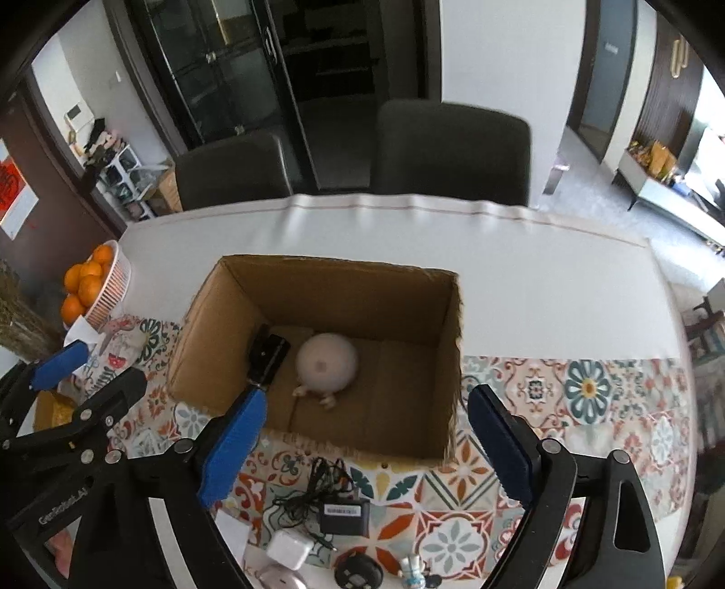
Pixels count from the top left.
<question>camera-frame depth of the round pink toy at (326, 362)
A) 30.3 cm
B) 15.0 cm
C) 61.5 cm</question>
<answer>A</answer>
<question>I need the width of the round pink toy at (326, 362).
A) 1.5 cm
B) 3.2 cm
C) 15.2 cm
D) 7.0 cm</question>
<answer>D</answer>
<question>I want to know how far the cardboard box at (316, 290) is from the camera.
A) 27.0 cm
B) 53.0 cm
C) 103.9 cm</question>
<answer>A</answer>
